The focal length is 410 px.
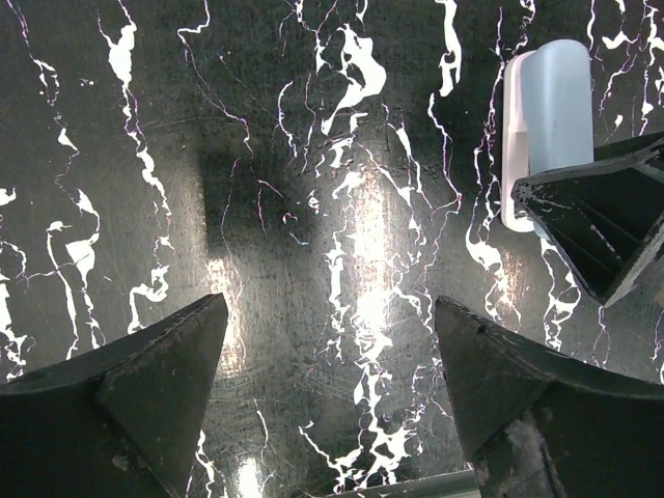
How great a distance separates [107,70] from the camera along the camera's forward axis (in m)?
0.206

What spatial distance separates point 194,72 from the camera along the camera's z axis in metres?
0.213

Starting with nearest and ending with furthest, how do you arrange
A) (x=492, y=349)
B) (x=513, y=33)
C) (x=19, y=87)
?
1. (x=492, y=349)
2. (x=19, y=87)
3. (x=513, y=33)

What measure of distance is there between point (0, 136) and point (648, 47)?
1.241 feet

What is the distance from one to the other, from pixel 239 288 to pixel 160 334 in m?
0.146

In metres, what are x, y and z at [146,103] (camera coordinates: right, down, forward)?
(-0.099, -0.079, 0.212)

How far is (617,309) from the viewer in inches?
11.78

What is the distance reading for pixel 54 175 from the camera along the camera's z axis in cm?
21.3

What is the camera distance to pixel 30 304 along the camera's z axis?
0.228 metres

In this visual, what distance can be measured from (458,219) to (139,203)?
7.53 inches

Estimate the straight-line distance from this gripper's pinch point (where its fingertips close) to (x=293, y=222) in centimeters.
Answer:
10.2

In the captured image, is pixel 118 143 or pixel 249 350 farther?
pixel 249 350

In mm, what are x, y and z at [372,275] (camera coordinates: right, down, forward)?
(25, 14, 259)

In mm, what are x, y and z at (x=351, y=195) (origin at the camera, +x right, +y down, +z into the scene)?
(11, -34, 244)

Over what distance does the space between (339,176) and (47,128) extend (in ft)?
0.514

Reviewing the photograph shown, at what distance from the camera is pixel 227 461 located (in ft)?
0.903

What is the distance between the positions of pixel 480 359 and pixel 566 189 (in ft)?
0.418

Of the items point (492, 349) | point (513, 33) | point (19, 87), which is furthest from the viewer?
point (513, 33)

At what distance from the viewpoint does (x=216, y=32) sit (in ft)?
0.688

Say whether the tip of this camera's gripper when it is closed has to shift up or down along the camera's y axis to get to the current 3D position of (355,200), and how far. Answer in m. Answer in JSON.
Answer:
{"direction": "up", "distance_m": 0.051}

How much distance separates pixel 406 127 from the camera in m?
0.239

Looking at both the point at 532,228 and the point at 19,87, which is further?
the point at 532,228

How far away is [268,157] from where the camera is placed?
23.0 centimetres

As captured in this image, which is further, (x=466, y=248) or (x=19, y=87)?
(x=466, y=248)

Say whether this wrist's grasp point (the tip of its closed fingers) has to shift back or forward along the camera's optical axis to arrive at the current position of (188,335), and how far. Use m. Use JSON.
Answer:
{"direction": "back", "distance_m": 0.038}

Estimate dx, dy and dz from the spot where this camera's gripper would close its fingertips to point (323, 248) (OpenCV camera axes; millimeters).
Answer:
(-4, -22, 100)
